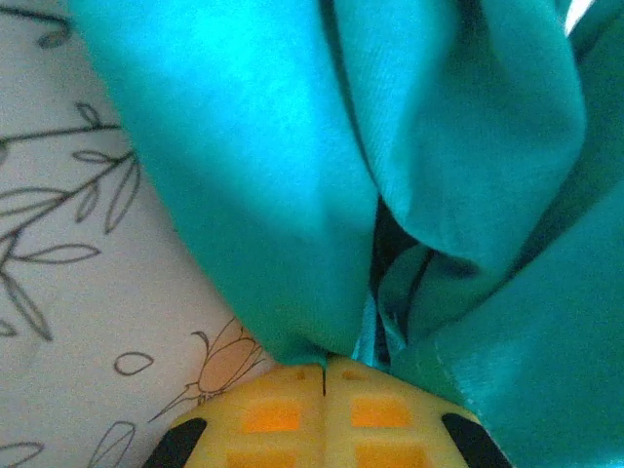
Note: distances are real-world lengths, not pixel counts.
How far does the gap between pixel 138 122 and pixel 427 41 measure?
0.123 ft

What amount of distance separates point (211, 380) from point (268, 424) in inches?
0.53

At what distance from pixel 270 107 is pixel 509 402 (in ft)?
0.197

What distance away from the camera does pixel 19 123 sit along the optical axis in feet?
0.109

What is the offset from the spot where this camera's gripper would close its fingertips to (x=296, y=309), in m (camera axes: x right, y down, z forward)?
(-0.005, -0.021, -0.028)

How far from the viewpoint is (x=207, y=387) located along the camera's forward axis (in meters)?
0.068

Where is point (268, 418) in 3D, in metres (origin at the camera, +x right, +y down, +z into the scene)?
(-0.009, 0.034, 0.071)

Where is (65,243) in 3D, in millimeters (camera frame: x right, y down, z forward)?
(-26, 1, 40)

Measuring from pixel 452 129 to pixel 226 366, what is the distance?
2.23 inches

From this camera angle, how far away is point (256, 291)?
0.062m

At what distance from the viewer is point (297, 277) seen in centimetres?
6.1

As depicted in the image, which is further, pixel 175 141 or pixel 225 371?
pixel 225 371

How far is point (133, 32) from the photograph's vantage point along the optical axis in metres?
0.034

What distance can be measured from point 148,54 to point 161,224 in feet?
0.068

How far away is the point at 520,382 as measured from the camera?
0.062m

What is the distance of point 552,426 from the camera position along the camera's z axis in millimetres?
61

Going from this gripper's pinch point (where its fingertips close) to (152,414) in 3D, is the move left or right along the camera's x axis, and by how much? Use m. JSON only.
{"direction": "left", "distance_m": 0.027}

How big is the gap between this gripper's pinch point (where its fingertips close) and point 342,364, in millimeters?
14

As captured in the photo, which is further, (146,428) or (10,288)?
(146,428)

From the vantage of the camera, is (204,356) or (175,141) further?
(204,356)

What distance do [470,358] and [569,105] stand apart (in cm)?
4.2

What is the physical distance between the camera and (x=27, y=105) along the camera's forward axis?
0.033 m

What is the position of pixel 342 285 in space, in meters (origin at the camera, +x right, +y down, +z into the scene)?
(0.005, 0.009, 0.067)

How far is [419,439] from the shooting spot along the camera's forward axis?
0.058 metres
